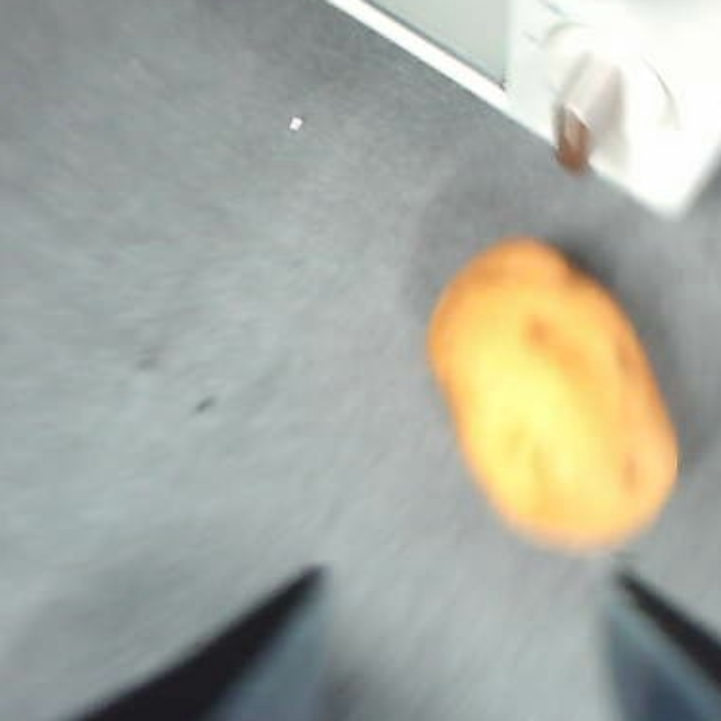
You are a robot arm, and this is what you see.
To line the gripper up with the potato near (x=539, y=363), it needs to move 0.8 in to the right.
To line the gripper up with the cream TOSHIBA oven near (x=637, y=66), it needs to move 1.6 in to the right.
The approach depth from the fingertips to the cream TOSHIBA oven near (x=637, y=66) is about 4.4 in.
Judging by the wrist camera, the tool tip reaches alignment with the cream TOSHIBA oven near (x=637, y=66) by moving up.
